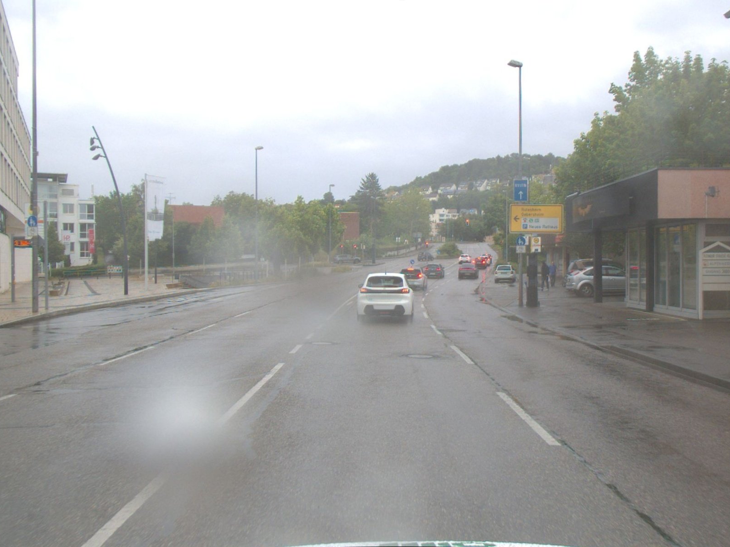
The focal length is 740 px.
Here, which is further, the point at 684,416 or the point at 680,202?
the point at 680,202

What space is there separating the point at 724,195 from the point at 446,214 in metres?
12.9

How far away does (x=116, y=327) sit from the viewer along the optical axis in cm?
2167

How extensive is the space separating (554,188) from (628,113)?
11585 mm

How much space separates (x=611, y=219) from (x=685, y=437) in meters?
25.3

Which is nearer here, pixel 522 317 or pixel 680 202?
pixel 680 202

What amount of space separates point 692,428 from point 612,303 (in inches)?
931

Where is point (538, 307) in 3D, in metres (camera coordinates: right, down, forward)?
(6.98, 1.31, 29.45)

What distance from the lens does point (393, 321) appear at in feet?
75.0

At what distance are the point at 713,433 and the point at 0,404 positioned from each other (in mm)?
8022

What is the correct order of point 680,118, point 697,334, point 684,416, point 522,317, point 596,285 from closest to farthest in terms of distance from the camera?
point 684,416 < point 697,334 < point 522,317 < point 596,285 < point 680,118

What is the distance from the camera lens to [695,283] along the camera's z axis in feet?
72.8

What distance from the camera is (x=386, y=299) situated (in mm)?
21398

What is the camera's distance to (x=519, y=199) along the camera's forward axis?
104 feet

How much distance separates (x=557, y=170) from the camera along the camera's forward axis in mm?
48631

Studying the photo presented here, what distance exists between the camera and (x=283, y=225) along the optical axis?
60258 millimetres

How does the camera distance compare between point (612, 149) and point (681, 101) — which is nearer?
point (681, 101)

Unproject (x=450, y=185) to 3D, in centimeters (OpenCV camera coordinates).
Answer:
(373, -367, 3203)

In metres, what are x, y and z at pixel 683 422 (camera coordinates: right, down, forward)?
(3.33, 1.49, 7.57)

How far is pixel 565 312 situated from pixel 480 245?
7.08 m

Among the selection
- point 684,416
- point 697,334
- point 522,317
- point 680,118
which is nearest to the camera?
point 684,416

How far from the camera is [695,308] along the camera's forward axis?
72.8ft

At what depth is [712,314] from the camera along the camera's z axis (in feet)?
71.3
